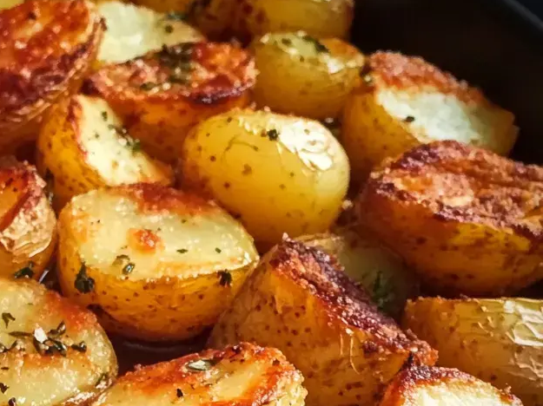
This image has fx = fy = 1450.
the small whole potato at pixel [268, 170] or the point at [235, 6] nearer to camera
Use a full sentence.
Between the small whole potato at pixel [268, 170] and the point at [235, 6], the lens is nearest to the small whole potato at pixel [268, 170].
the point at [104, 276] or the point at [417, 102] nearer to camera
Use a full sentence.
Between the point at [104, 276] and the point at [417, 102], the lens is nearest to the point at [104, 276].
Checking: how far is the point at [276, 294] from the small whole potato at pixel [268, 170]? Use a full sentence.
The distance separating the point at [276, 294] and the small whole potato at pixel [268, 170] is roughly 0.038 m.
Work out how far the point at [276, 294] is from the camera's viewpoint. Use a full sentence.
The distance from the camera to the point at [276, 294] comes out to 0.282 m.
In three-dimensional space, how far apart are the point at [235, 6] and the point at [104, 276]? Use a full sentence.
From the point at [235, 6] to the point at [104, 276] it is 0.117 m.
